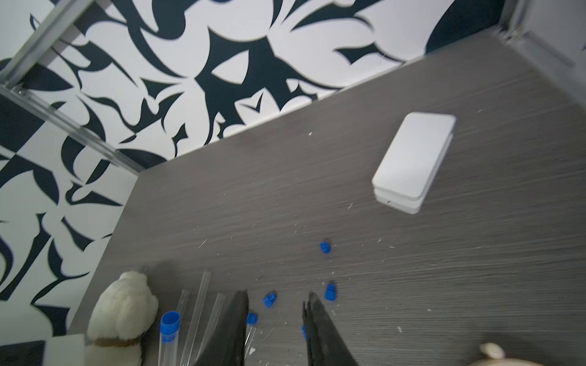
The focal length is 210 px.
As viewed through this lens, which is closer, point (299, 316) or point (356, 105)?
point (299, 316)

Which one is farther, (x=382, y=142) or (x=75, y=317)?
(x=75, y=317)

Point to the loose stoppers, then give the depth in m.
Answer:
(330, 291), 0.309 m

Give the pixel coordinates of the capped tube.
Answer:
(170, 322)

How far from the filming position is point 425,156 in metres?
0.293

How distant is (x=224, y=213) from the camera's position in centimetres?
51.0

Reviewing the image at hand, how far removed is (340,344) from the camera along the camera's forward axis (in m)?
0.064

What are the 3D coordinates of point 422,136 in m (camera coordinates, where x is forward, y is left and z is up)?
(0.309, -0.211, 0.068)

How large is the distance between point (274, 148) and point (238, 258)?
0.899ft

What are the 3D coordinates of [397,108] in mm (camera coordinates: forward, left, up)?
(430, -240, 151)

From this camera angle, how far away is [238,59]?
1.709 ft

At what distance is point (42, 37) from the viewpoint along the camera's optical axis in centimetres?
46.9

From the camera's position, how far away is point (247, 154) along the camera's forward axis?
591 millimetres

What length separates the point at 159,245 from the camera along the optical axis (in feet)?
1.853

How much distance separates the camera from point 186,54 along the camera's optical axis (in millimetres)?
516

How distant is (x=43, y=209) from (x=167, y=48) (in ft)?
1.874

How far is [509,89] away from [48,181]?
1.138 metres

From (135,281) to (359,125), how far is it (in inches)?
22.11

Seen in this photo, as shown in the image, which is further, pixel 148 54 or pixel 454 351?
pixel 148 54
